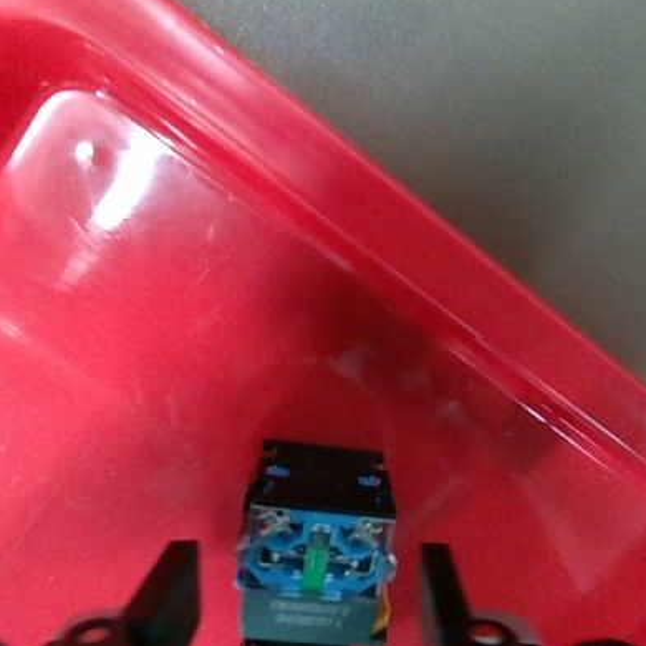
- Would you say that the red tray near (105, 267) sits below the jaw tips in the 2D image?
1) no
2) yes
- 1
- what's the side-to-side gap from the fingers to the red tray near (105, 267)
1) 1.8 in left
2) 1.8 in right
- 1
